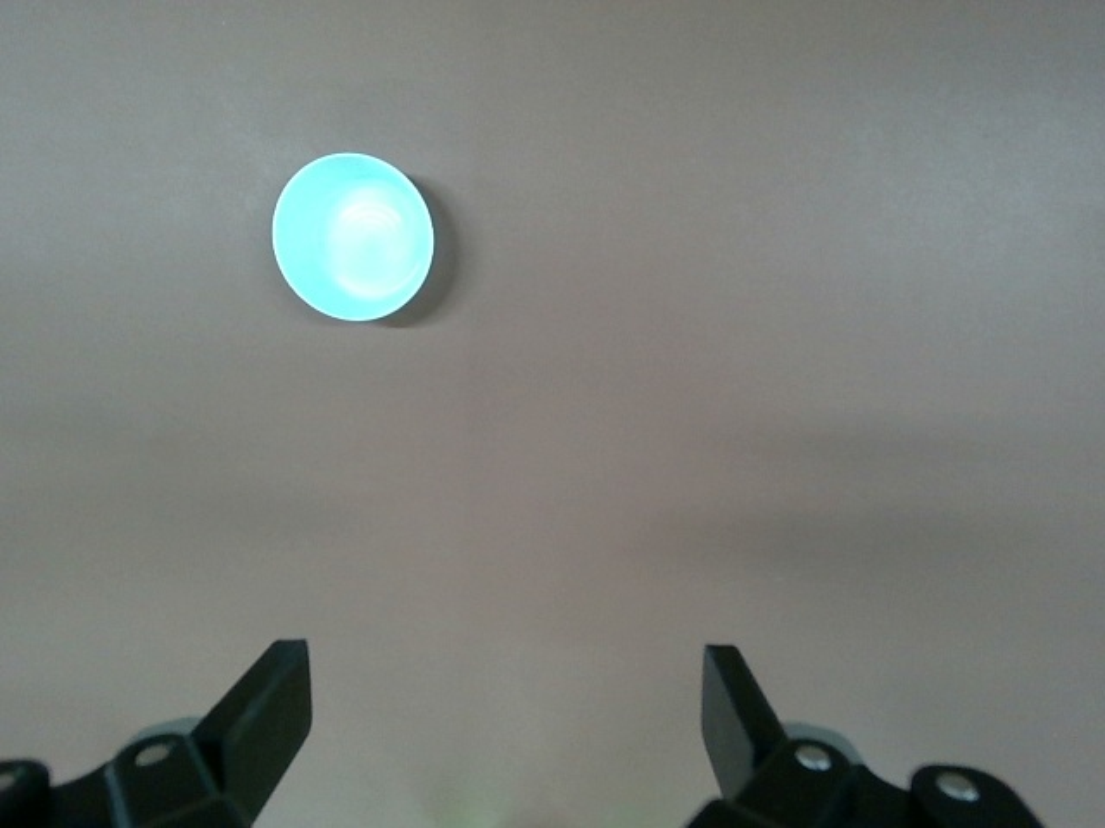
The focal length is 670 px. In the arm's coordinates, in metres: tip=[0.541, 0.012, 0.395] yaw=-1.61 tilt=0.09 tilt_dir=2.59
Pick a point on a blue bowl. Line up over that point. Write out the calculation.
Blue bowl: pixel (354, 235)
Spot straight below the gripper: (559, 398)
Error right in the picture ≈ -0.157 m
Error up in the picture ≈ 0.132 m
Picture right, in the arm's axes = (cos(yaw), sin(yaw)) = (cos(-1.61), sin(-1.61)) = (-0.039, -0.999)
Picture up, in the arm's axes = (-sin(yaw), cos(yaw)) = (0.999, -0.039)
Move = error right * picture right + error up * picture up = -0.157 * (-0.039, -0.999) + 0.132 * (0.999, -0.039) = (0.138, 0.152) m
New position = tip + move = (0.541, 0.012) + (0.138, 0.152) = (0.679, 0.164) m
Length of the move = sqrt(0.138^2 + 0.152^2) = 0.205 m
Lined up before moving (within 0.02 m)? 0.205 >= 0.02, so no
